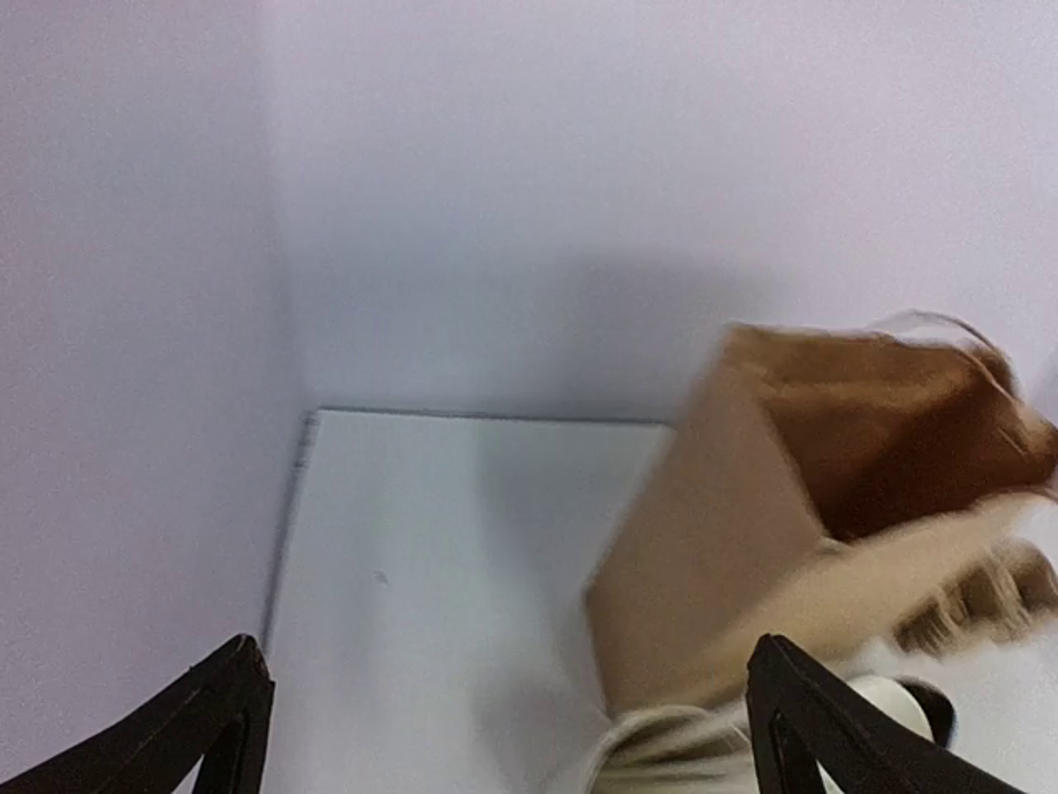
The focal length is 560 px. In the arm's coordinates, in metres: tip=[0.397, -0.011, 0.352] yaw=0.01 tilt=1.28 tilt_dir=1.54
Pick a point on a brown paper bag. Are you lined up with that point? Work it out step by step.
Brown paper bag: at (838, 472)
Where the gripper would land if it went straight down: below the image
Gap right in the image ~ 0.260 m
Gap up in the image ~ 0.195 m
Image right, in the arm's axes = (cos(yaw), sin(yaw)) = (cos(0.01), sin(0.01)) = (1.000, 0.010)
Image up, in the arm's axes = (-sin(yaw), cos(yaw)) = (-0.010, 1.000)
Move = gap right * image right + gap up * image up = 0.260 * (1.000, 0.010) + 0.195 * (-0.010, 1.000) = (0.258, 0.198) m
Goal = tip + move = (0.397, -0.011) + (0.258, 0.198) = (0.655, 0.187) m
Distance to move = sqrt(0.258**2 + 0.198**2) = 0.325 m
Lined up (within 0.02 m)? 0.325 >= 0.02, so no
